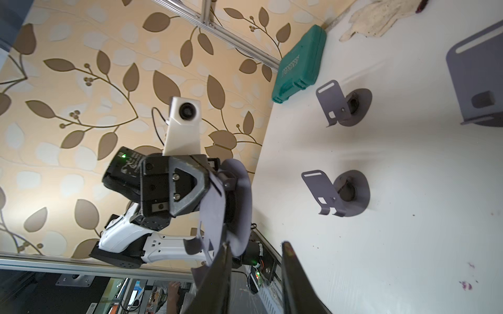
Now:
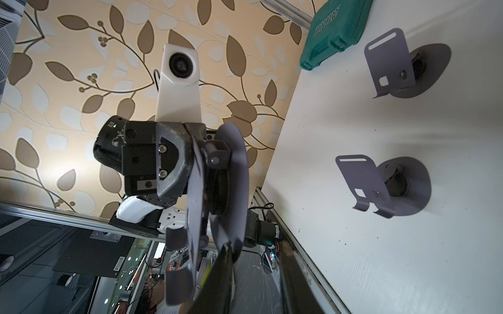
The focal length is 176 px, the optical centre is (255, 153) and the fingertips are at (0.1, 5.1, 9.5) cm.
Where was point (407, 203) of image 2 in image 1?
[356, 205]
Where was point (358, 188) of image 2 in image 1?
[320, 197]
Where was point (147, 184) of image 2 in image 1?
[159, 206]
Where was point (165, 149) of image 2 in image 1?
[178, 177]
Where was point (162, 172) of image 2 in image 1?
[176, 195]
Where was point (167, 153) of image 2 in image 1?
[180, 180]
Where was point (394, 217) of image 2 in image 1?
[347, 216]
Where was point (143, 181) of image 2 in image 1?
[157, 204]
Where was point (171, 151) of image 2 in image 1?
[184, 178]
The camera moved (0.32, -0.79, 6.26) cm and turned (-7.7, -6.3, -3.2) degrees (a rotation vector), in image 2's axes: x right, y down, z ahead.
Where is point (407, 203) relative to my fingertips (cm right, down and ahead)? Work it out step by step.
Match in image 1: (356, 205)
Lens distortion: small
Without the rotation = (356, 205) rotated by (7.7, 6.3, 3.2) degrees = (377, 189)
Shift in x = 377 − 407 = -30 px
Pixels from centre = 377 − 255 = 122 px
Depth = (focal length × move right − pixels from centre × move ahead) ÷ shift = (176 × 0.32 − 122 × 6.26) ÷ (-30) = (56.32 − 763.72) ÷ (-30) = -707.4 ÷ (-30) = 23.6 cm
Right of the camera ≈ 20.3 cm
Down from the camera ≈ 6.3 cm
Offset = (right, down, depth) − fingertips = (20.3, 6.3, 23.6) − (0.1, 5.1, 9.5) = (20.2, 1.2, 14.1) cm
Is that point where the fingertips would close? no
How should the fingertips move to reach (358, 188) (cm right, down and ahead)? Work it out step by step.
Match in image 1: (320, 197)
Lens distortion: small
Without the rotation = (320, 197) rotated by (7.7, 6.3, 3.2) degrees = (339, 178)
Shift in x = 339 − 358 = -19 px
Pixels from centre = 339 − 255 = 84 px
Depth = (focal length × move right − pixels from centre × move ahead) ÷ shift = (176 × 0.32 − 84 × 6.26) ÷ (-19) = (56.32 − 525.84) ÷ (-19) = -469.52 ÷ (-19) = 24.7 cm
Right of the camera ≈ 14.5 cm
Down from the camera ≈ 4.6 cm
Offset = (right, down, depth) − fingertips = (14.5, 4.6, 24.7) − (0.1, 5.1, 9.5) = (14.4, -0.5, 15.2) cm
Is that point where the fingertips would close? no
